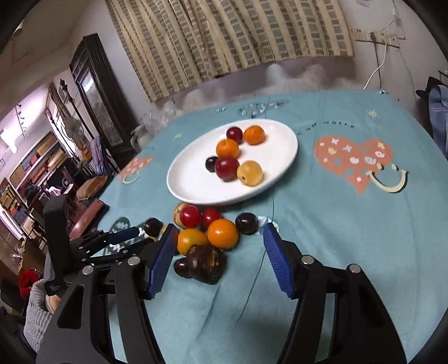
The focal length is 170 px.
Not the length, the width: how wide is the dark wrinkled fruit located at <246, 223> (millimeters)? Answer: 27 mm
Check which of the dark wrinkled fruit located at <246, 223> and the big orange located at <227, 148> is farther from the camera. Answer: the big orange
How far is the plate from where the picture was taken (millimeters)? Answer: 332 mm
